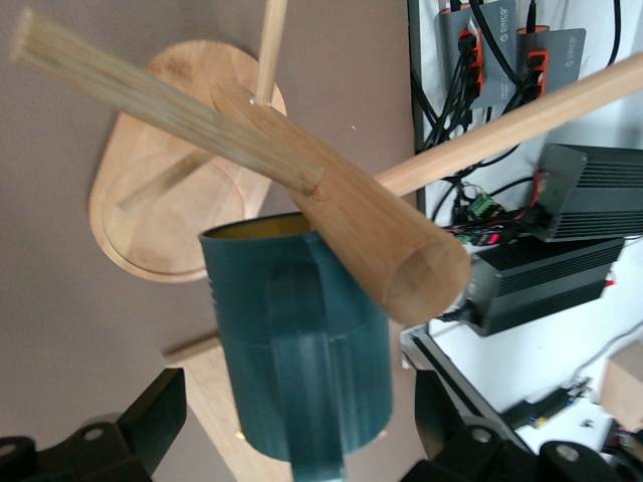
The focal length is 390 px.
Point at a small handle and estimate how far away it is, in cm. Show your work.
Location: (297, 323)
Endpoints: (276, 375), (331, 368)
Size in pixels = sqrt((331 - 276)^2 + (375 - 368)^2) = 55 px
Physical size ≈ 1.9 cm
Distance = focal length * physical size / size in pixels = 390 * 1.9 / 55 = 13.5 cm
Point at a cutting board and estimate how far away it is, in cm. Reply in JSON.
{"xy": [162, 190], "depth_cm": 22.4}
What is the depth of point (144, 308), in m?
0.389
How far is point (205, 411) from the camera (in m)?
0.468
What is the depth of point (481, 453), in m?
0.099
